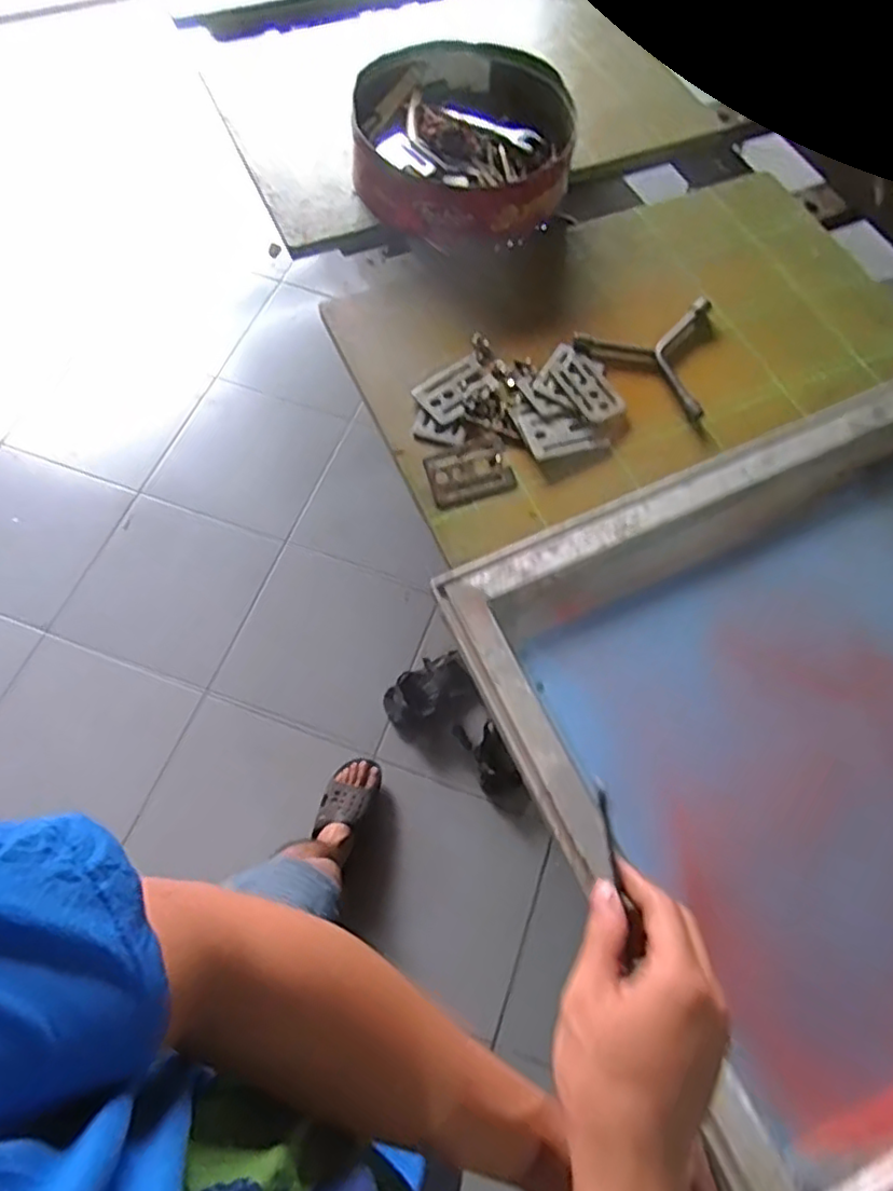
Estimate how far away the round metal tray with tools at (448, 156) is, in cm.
77.9
